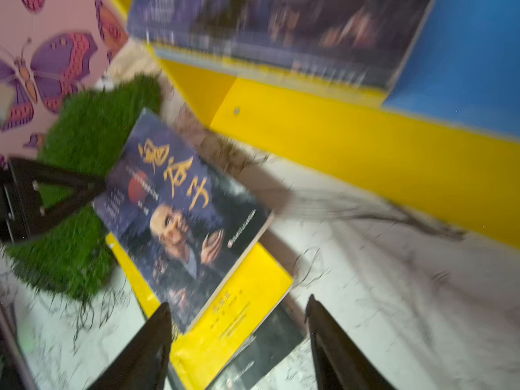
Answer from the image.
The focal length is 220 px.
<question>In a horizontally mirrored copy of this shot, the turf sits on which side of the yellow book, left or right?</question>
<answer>right</answer>
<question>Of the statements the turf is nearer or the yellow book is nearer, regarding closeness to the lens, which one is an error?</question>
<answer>the turf is nearer</answer>
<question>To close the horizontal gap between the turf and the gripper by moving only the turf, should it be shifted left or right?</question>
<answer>right</answer>
